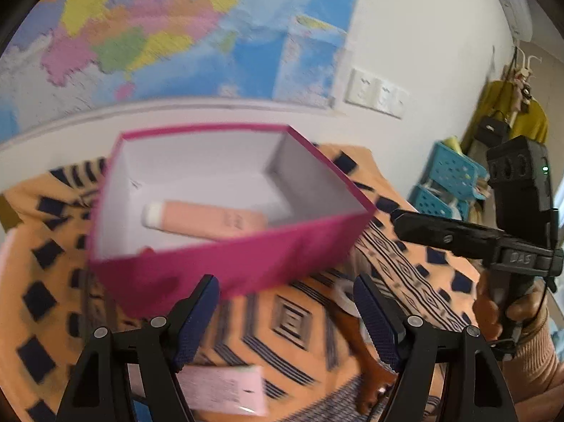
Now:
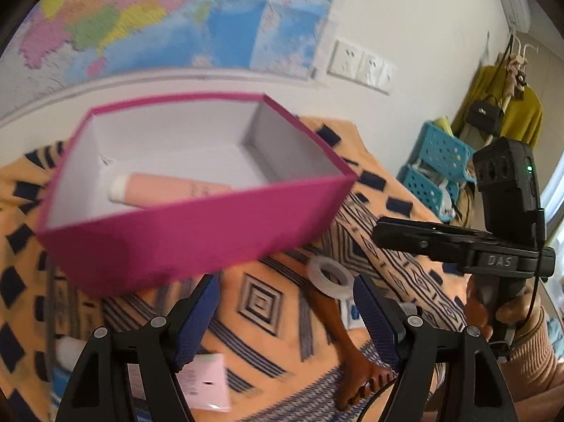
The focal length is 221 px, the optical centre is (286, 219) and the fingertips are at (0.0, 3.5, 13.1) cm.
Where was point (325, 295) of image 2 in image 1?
[348, 314]
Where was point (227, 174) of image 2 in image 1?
[255, 201]
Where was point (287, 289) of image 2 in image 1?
[314, 308]
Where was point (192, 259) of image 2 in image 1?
[229, 284]
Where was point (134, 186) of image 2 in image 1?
[170, 214]
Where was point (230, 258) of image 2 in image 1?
[263, 282]
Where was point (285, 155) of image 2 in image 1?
[309, 185]
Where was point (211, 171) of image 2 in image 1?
[239, 198]
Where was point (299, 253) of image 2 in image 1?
[324, 277]
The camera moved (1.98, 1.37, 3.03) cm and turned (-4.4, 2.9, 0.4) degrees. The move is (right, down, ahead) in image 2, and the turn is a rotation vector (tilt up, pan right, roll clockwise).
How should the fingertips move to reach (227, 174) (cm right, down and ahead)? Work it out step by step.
Same point in image 1: (255, 201)
Lens distortion: too large to triangulate
Depth by eye ≈ 32.5 cm
Right of the camera ≈ -8.9 cm
Down from the camera ≈ -6.8 cm
Offset = (right, down, depth) - fingertips = (-8.9, -6.8, 32.5) - (0.0, 3.5, 13.1) = (-8.9, -10.3, 19.4) cm
Would closing now pinch that exact spot? no
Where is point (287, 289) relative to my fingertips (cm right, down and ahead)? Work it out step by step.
Same point in image 1: (314, 308)
Lens distortion: too large to triangulate
Depth by eye ≈ 22.2 cm
Right of the camera ≈ 0.1 cm
Down from the camera ≈ 7.3 cm
Offset = (right, down, depth) - fingertips = (0.1, 7.3, 22.2) - (0.0, 3.5, 13.1) = (0.1, 3.8, 9.1) cm
Would closing now pinch that exact spot? no
